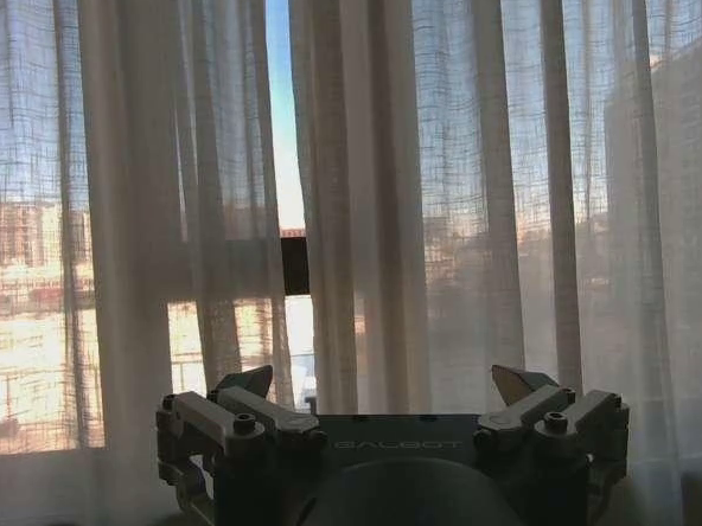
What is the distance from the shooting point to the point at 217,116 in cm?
57.4

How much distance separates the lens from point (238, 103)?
579 millimetres

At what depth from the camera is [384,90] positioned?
603 millimetres

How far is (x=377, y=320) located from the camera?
593 millimetres

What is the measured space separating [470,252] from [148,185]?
1.356ft

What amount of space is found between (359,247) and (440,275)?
116mm

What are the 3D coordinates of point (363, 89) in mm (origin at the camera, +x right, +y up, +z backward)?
(16, 221, -596)

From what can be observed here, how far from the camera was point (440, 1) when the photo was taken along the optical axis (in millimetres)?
625

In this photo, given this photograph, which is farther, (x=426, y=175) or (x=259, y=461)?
(x=426, y=175)

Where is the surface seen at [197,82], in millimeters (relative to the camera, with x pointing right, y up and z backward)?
(-186, 220, -570)

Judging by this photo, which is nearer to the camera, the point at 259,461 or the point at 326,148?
the point at 259,461

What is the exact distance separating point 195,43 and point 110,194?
0.210 meters

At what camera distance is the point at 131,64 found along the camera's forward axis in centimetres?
56.8

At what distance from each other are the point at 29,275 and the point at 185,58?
320mm

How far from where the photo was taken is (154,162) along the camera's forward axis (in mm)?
561

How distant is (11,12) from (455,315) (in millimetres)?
681

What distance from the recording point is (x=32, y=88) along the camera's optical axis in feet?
1.891

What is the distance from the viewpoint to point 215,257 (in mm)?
575

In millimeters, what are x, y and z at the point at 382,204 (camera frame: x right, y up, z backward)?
(41, 75, -601)

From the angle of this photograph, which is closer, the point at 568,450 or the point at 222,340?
the point at 568,450

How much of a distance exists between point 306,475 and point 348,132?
529 mm
